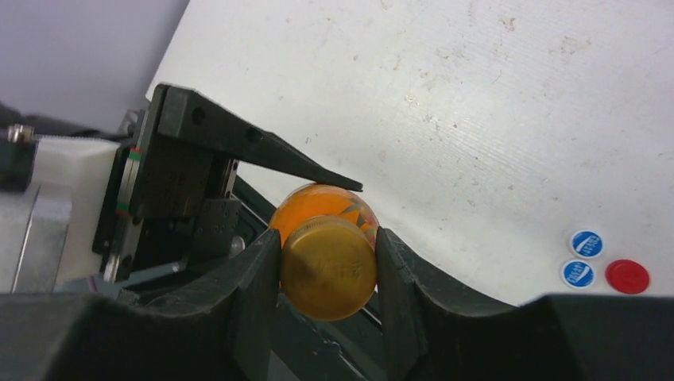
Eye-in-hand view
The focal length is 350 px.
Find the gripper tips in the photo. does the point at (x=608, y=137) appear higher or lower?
In the photo, the point at (x=608, y=137) appears higher than the gripper tips.
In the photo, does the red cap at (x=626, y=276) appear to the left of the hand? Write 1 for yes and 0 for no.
0
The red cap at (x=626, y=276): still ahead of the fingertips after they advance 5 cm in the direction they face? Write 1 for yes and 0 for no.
1
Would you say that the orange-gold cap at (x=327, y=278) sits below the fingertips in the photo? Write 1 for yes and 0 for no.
1.
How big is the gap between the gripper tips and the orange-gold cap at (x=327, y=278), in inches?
Measured from the fingertips, the orange-gold cap at (x=327, y=278) is 1.0 in away.
